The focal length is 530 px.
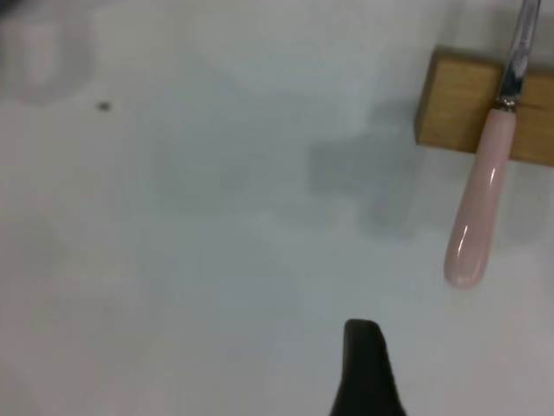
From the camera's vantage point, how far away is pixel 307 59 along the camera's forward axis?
217mm

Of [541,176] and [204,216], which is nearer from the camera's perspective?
[541,176]

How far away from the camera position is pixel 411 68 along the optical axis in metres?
0.211

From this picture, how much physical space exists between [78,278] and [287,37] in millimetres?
155

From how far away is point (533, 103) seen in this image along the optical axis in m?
0.179

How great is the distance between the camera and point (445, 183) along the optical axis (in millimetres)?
222

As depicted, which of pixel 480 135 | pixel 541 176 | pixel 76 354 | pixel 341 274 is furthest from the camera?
pixel 76 354

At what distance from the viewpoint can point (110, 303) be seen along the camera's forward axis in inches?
10.56

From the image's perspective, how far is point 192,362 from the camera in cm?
27.1

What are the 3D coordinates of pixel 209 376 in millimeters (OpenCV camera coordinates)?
(-34, 86, 272)

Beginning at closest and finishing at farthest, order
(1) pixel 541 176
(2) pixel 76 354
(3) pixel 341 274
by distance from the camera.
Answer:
1. (1) pixel 541 176
2. (3) pixel 341 274
3. (2) pixel 76 354

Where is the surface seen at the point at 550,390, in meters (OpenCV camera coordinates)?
(0.123, 0.082, 0.241)

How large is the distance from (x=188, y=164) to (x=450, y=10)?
12.3 cm

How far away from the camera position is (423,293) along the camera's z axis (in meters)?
0.237

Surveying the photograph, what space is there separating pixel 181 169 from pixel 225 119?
31 millimetres

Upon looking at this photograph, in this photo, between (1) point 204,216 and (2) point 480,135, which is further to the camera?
(1) point 204,216

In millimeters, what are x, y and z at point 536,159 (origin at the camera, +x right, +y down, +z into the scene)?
(89, -17, 186)

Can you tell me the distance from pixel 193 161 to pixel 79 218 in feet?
0.217

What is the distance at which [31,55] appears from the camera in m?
0.238

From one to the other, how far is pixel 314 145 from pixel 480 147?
6.9cm

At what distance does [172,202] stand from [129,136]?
0.035 meters

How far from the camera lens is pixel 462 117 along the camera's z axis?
0.609 feet

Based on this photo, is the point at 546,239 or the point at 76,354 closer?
the point at 546,239
